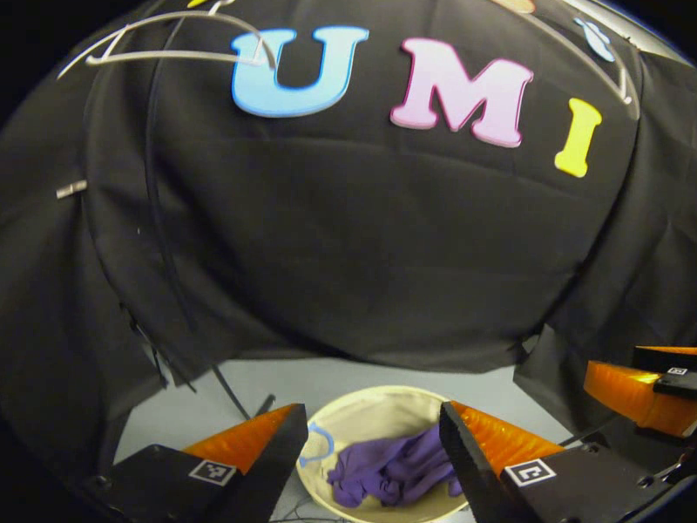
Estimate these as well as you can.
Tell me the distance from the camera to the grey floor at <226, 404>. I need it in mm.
Close to 867 mm.

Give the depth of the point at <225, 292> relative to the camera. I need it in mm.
846 mm or so.

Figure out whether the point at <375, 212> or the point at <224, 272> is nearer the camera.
The point at <375, 212> is in front.

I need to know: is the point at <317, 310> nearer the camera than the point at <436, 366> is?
Yes

